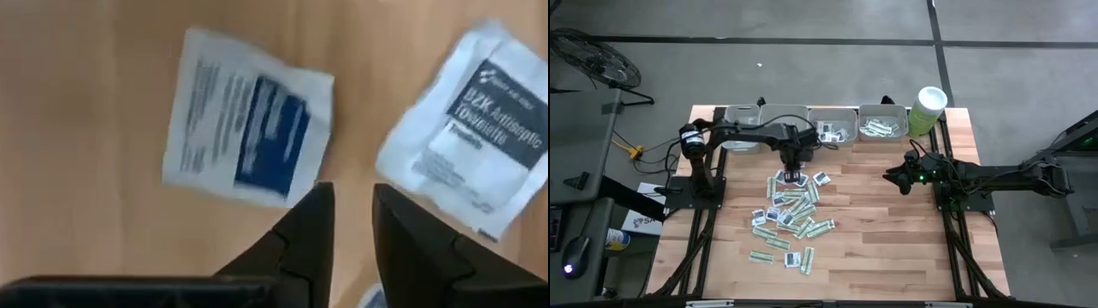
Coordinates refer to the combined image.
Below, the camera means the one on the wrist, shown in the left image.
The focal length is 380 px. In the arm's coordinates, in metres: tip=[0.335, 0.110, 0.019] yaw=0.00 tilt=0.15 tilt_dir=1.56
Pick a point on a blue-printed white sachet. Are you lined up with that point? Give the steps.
Blue-printed white sachet: pixel (245, 131)
Spot straight below the gripper: (354, 189)
Gap right in the image ≈ -0.034 m
Gap up in the image ≈ 0.020 m
Image right, in the arm's axes = (cos(yaw), sin(yaw)) = (cos(0.00), sin(0.00)) = (1.000, 0.000)
Image up, in the arm's axes = (-sin(yaw), cos(yaw)) = (0.000, 1.000)
Move = gap right × image right + gap up × image up = -0.034 × (1.000, 0.000) + 0.020 × (0.000, 1.000) = (-0.034, 0.020) m
Goal = tip + move = (0.335, 0.110) + (-0.034, 0.020) = (0.301, 0.130) m
Length of the move = √((-0.034)² + 0.020²) = 0.039 m
Lined up (within 0.02 m)? 0.039 ≥ 0.02, so no
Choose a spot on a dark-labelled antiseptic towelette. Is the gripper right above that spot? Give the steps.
Dark-labelled antiseptic towelette: pixel (491, 131)
Spot straight below the gripper: (354, 189)
Gap right in the image ≈ 0.042 m
Gap up in the image ≈ 0.019 m
Image right, in the arm's axes = (cos(yaw), sin(yaw)) = (cos(0.00), sin(0.00)) = (1.000, 0.000)
Image up, in the arm's axes = (-sin(yaw), cos(yaw)) = (0.000, 1.000)
Move = gap right × image right + gap up × image up = 0.042 × (1.000, 0.000) + 0.019 × (0.000, 1.000) = (0.042, 0.019) m
Goal = tip + move = (0.335, 0.110) + (0.042, 0.019) = (0.377, 0.129) m
Length of the move = √(0.042² + 0.019²) = 0.046 m
Lined up (within 0.02 m)? 0.046 ≥ 0.02, so no
